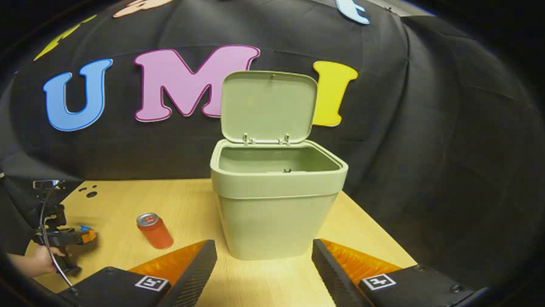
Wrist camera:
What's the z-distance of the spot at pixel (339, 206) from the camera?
Approx. 64.0 cm.
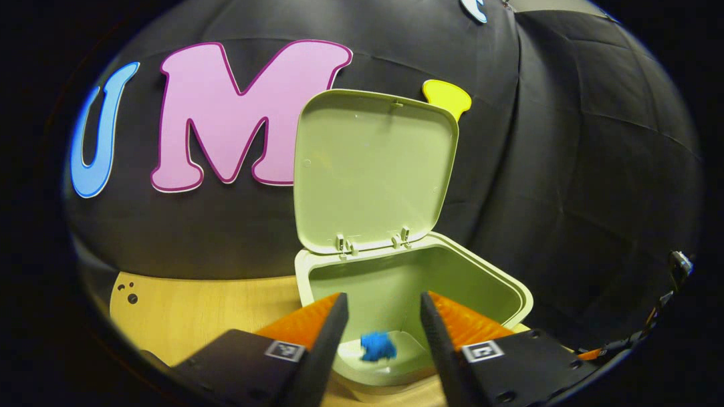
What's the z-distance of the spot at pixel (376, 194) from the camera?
Approx. 24.3 cm.
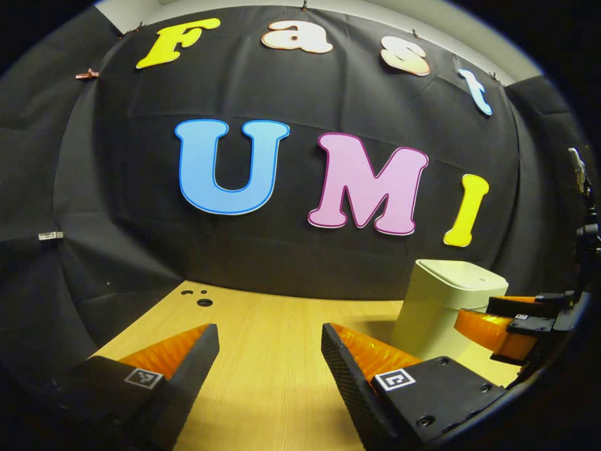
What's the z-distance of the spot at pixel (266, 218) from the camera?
Approx. 64.6 cm.
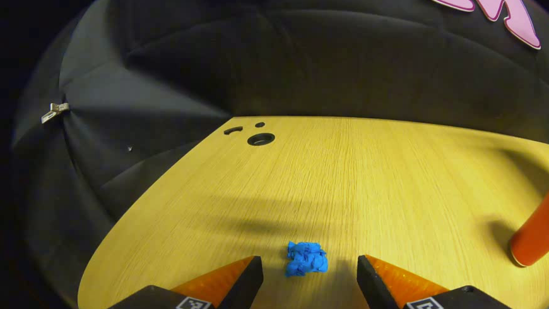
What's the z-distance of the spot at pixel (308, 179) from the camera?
Approx. 26.5 cm.
